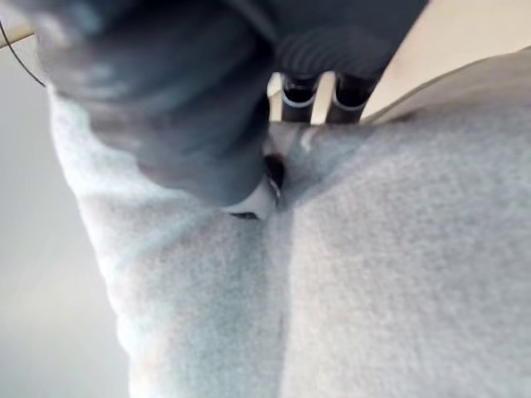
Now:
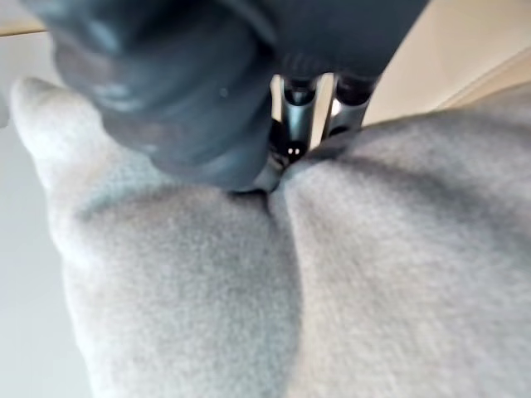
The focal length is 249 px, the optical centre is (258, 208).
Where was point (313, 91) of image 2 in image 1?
on the gripper
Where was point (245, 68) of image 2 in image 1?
on the gripper
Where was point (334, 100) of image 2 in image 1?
on the gripper
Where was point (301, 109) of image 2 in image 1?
on the gripper
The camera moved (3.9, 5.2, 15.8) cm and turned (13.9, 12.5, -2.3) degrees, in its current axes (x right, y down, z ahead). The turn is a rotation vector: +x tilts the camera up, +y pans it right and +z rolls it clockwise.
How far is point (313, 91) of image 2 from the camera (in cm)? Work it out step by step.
In image 1: it moves with the camera, so can't triangulate
Depth ≈ 10.1 cm
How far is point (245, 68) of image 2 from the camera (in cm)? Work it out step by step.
In image 1: it moves with the camera, so can't triangulate
Depth ≈ 5.5 cm
